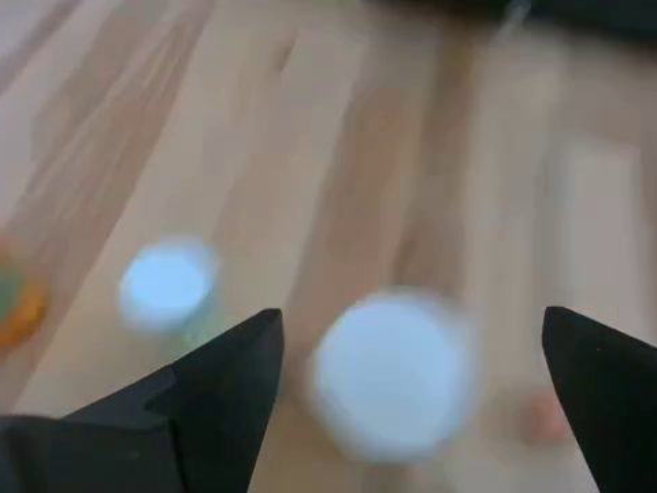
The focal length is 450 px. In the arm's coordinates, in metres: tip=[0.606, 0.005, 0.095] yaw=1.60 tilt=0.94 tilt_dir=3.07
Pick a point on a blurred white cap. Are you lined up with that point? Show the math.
Blurred white cap: at (394, 373)
Going straight down, the gripper lands at: (385, 352)
Gap right in the image ≈ 0.003 m
Gap up in the image ≈ -0.005 m
Image right, in the arm's axes = (cos(yaw), sin(yaw)) = (cos(1.60), sin(1.60)) = (-0.029, 1.000)
Image up, in the arm's axes = (-sin(yaw), cos(yaw)) = (-1.000, -0.029)
Move = gap right · image right + gap up · image up = 0.003 · (-0.029, 1.000) + (-0.005) · (-1.000, -0.029) = (0.005, 0.003) m
Goal = tip + move = (0.606, 0.005) + (0.005, 0.003) = (0.611, 0.008) m
Length of the move = √(0.005² + 0.003²) = 0.006 m
Lined up (within 0.02 m)? 0.006 < 0.02, so yes
